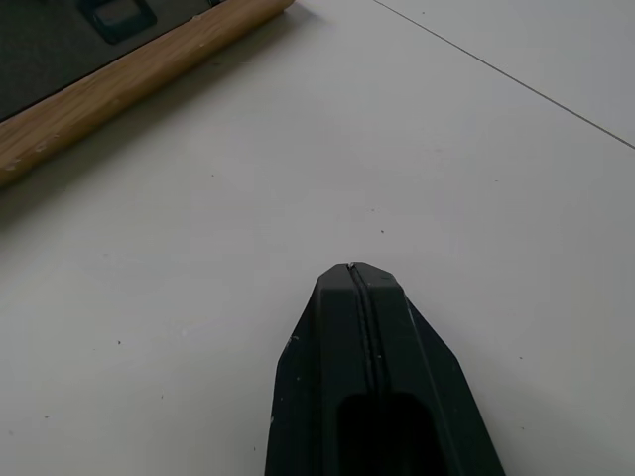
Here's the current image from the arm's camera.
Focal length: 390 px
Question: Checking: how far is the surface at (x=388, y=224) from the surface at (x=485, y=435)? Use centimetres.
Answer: approx 6.5 centimeters

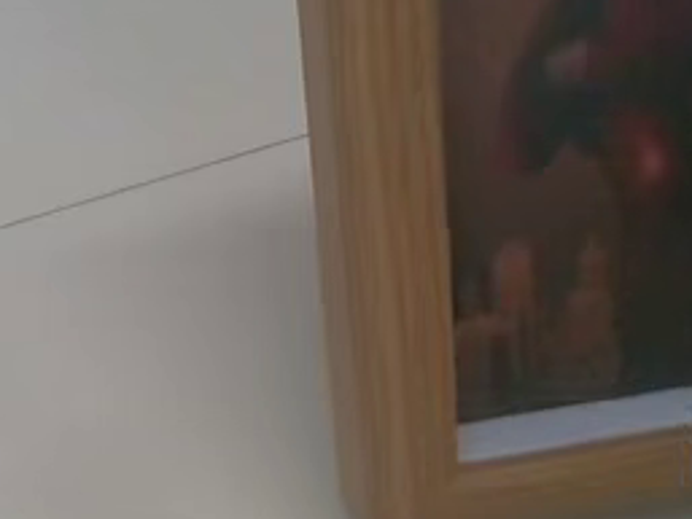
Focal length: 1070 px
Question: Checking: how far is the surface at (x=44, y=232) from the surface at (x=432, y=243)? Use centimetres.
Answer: approx 13.5 centimeters

